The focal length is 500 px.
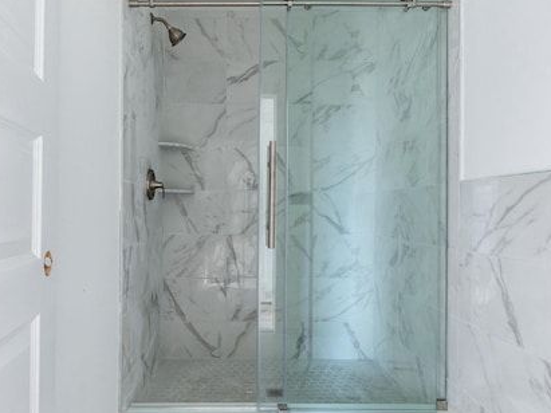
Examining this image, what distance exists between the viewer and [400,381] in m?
2.12

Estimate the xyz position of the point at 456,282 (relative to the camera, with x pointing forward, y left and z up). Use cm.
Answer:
(198, -70, -29)

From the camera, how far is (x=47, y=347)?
3.56 ft

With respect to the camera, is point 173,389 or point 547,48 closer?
point 547,48

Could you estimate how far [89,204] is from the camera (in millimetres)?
1516

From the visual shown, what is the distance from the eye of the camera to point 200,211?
310cm

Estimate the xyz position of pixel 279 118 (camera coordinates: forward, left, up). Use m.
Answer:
(2.10, -0.01, 0.37)

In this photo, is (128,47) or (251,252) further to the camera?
(251,252)

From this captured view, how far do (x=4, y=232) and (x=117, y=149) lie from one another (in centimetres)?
101

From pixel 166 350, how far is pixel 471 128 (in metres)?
2.15

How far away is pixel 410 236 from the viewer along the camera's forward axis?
2112 millimetres

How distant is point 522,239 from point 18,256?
1388mm

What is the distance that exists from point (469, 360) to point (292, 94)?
1.23 m

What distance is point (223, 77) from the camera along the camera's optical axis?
310 cm

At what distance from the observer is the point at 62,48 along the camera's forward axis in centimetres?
132

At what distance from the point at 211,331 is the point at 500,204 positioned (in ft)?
6.48

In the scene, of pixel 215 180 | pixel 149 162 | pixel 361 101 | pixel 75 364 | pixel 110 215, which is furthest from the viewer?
pixel 215 180

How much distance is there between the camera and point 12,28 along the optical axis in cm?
89

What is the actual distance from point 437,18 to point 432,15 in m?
0.02

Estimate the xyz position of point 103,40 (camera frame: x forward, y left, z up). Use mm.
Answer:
(1676, 600, 578)

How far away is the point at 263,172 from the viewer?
212 cm

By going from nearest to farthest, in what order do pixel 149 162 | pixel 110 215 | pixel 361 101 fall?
pixel 110 215 < pixel 361 101 < pixel 149 162

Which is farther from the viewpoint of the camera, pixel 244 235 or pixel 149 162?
pixel 244 235
